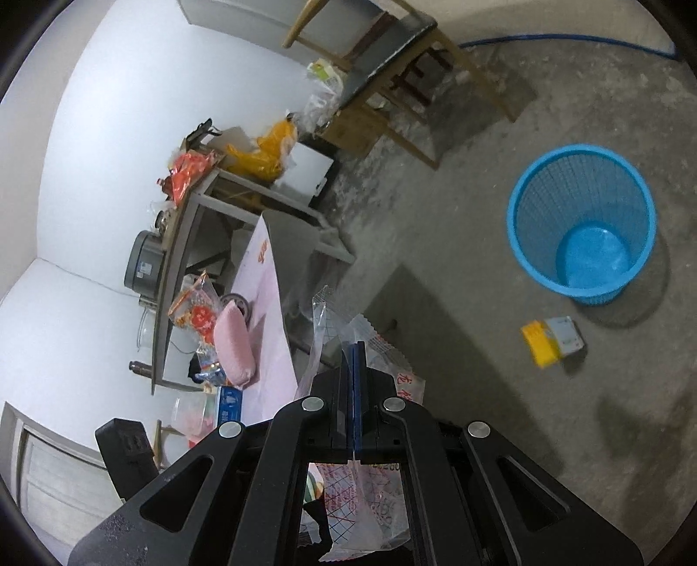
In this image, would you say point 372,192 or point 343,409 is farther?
point 372,192

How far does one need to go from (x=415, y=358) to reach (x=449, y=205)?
1.538 feet

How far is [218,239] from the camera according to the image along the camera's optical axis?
5.743 feet

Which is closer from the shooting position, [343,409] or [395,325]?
[343,409]

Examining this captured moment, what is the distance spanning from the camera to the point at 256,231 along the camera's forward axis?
54.6 centimetres

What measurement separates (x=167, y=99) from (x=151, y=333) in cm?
172.4

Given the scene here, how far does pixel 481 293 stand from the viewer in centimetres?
59.9

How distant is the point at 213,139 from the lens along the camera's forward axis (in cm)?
152.8

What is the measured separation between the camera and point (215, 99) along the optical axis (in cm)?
143.9

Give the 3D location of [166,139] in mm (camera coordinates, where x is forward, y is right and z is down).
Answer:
(1447, -1476, -1153)

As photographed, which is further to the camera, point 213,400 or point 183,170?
point 183,170

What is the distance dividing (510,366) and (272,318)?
1.578 ft

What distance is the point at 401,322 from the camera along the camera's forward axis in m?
0.79

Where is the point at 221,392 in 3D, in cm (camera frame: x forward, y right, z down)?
(32.4, -19.0, 14.9)

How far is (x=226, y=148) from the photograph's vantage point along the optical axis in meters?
1.45

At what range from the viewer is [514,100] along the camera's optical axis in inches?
23.89

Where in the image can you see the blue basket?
[584,227]

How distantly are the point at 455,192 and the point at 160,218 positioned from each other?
1.17m
